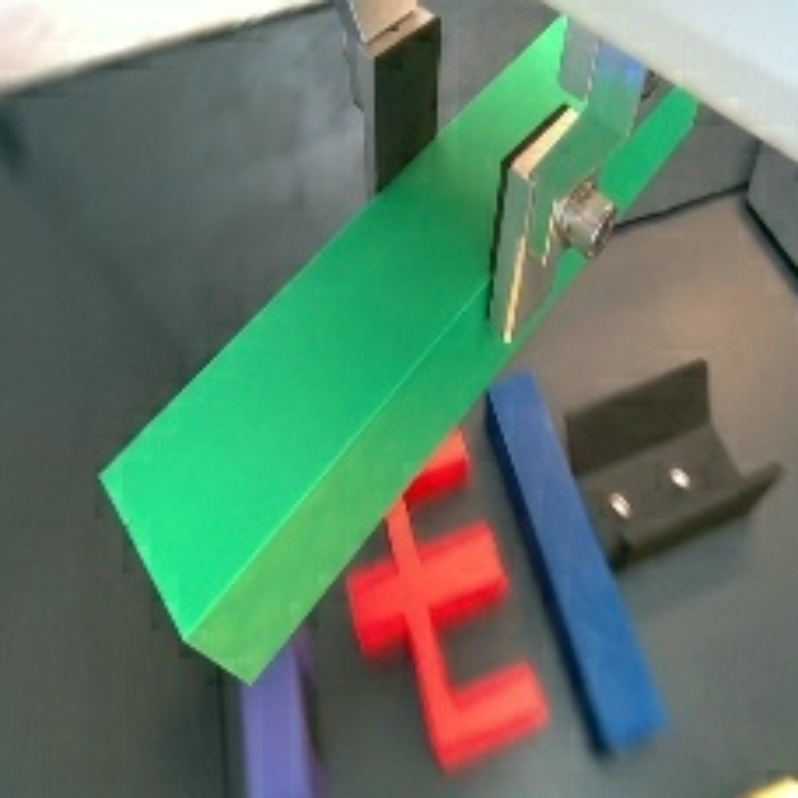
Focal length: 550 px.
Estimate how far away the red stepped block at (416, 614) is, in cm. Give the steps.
True span ≈ 10.0 cm
Opposite edges: (360, 632), (507, 586)
Span in the image = √((507 - 360)² + (632 - 586)²) = 154 px
Depth = focal length · true span / span in the image = 550 · 10.0 / 154 = 35.7 cm
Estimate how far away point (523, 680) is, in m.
0.333
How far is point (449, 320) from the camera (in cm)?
14.0
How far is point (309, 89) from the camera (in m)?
0.470
